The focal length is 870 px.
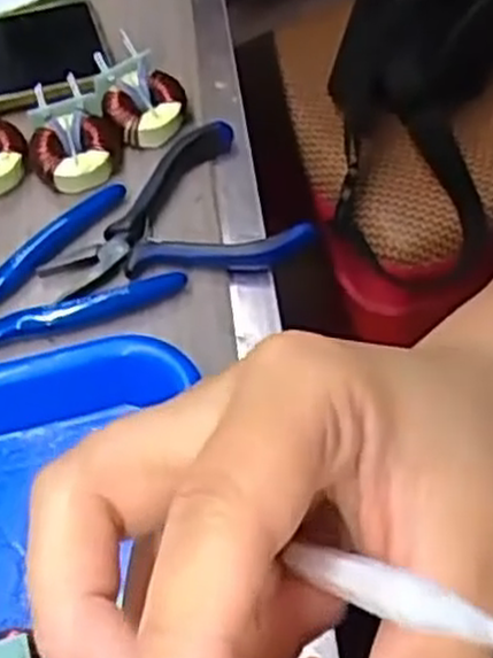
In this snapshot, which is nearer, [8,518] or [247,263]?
[8,518]

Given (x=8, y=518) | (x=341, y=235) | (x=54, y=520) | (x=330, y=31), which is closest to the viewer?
(x=54, y=520)

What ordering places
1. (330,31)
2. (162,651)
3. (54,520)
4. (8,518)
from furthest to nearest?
(330,31) → (8,518) → (54,520) → (162,651)

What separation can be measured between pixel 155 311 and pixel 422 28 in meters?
0.381

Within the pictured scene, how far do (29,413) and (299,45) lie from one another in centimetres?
53.0

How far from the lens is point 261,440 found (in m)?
0.148

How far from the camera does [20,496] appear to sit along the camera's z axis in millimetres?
329

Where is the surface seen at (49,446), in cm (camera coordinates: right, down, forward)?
(-7.7, 4.6, 34.0)

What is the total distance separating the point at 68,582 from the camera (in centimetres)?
14.7

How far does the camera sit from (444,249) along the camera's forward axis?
66.8cm

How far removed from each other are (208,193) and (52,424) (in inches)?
5.41

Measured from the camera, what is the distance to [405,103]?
2.006 ft

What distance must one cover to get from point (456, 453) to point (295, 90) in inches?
24.27

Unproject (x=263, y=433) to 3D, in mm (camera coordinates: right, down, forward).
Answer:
(3, 17, 150)

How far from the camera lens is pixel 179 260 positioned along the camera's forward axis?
384 millimetres

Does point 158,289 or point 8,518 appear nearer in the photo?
point 8,518

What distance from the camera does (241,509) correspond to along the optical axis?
0.139 m

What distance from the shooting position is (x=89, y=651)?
0.142 meters

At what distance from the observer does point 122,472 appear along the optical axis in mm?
160

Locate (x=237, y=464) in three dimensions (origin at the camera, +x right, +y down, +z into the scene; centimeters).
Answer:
(-0.2, 2.2, 14.4)

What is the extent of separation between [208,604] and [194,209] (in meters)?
0.298

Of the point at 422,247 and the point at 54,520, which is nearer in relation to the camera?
the point at 54,520

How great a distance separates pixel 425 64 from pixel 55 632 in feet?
1.814
